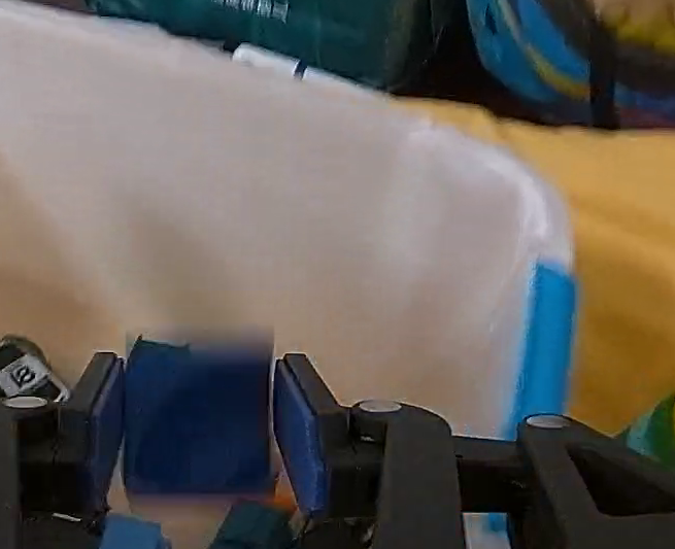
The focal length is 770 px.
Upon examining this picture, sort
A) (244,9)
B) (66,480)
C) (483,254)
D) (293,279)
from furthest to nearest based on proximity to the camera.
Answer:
1. (244,9)
2. (293,279)
3. (483,254)
4. (66,480)

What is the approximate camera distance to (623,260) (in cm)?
35.5

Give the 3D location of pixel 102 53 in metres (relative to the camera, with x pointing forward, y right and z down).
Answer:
(0.231, -0.075, -0.071)

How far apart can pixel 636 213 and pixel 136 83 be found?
24.7 centimetres

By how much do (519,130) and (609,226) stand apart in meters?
0.074

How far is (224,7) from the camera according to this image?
0.491 metres

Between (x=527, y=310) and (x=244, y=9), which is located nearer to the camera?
(x=527, y=310)

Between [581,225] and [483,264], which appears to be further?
[581,225]

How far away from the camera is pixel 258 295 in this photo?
27.9 cm

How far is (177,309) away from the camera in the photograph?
29.8 cm

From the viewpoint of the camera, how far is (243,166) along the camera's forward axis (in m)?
0.243

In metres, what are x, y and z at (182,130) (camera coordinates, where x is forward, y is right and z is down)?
(0.241, -0.050, -0.047)

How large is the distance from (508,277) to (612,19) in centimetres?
27.3

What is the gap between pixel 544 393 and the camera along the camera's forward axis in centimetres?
15.4

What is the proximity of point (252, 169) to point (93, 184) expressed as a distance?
0.067 meters

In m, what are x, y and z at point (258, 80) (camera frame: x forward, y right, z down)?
(0.226, -0.023, -0.058)

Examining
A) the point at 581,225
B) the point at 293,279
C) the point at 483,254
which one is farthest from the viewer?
the point at 581,225

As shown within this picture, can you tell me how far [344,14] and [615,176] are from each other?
0.203 metres

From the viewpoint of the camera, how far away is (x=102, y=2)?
522 mm

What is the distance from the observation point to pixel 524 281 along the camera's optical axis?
0.188 meters

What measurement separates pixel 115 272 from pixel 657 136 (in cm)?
27.5

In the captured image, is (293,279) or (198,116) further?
(293,279)

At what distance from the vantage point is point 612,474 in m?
0.085
